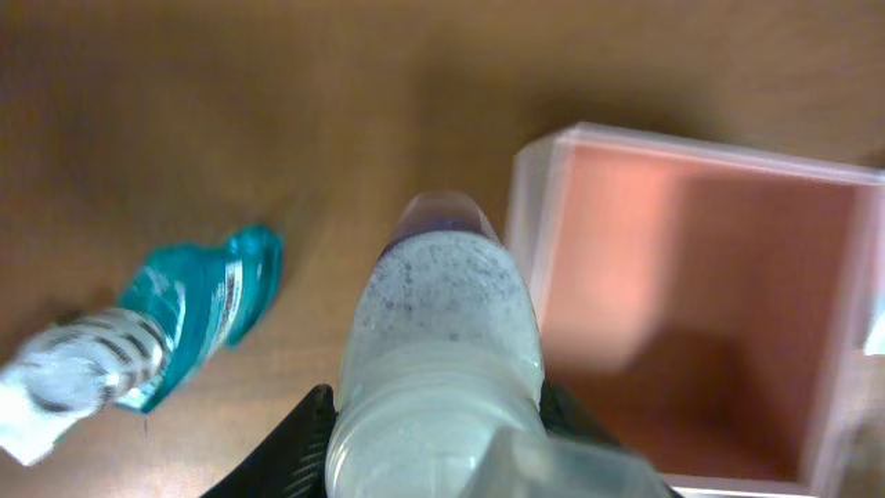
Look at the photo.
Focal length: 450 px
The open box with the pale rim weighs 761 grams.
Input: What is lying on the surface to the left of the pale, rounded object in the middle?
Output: A teal object is lying to its left, next to a shiny, ridged, clear or silvery item.
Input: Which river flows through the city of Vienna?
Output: The Danube flows through Vienna.
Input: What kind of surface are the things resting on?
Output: They are resting on a brown surface that looks like a tabletop.
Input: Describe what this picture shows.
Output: A blurry close-up view from above shows a pale, rounded object in the middle, a teal item to the left and an open box with a reddish-pink inside to the right, all over a brown surface.
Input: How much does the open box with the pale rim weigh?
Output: 761 grams
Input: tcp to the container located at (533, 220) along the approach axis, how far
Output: around 18.6 centimetres
